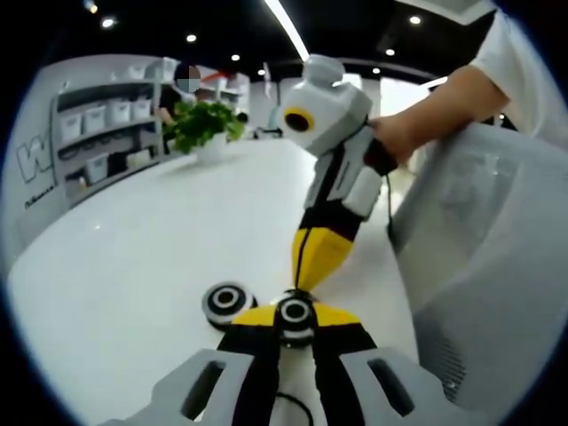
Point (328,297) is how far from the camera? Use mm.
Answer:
Maybe 155 mm.
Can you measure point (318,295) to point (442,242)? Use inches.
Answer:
Approximately 6.1 in.
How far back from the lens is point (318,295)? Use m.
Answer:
I'd estimate 0.158 m.
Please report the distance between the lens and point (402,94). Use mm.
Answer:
It's about 3655 mm away.
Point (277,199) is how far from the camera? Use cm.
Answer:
The camera is 35.5 cm from point (277,199).
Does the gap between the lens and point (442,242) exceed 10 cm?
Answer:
Yes
